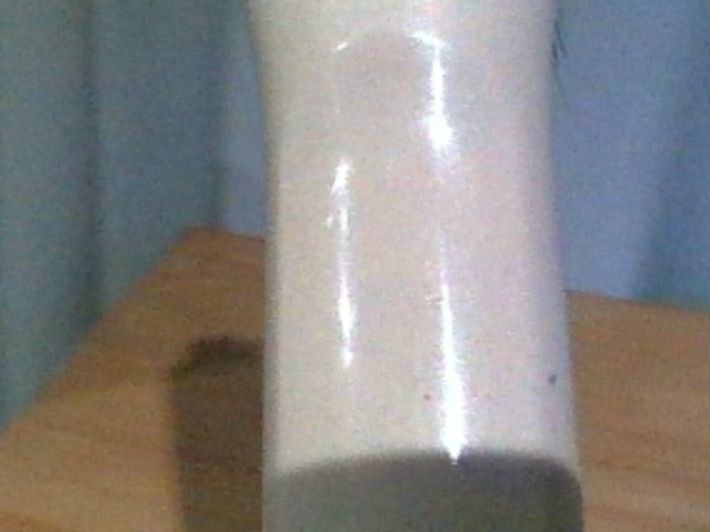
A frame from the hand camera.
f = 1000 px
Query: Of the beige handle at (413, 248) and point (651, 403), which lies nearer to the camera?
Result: beige handle at (413, 248)
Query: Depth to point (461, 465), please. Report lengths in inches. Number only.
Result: 2.7
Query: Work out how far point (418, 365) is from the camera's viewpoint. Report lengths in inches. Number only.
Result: 2.8
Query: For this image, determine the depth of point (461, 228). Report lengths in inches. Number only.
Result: 3.0
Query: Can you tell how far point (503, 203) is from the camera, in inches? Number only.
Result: 3.1
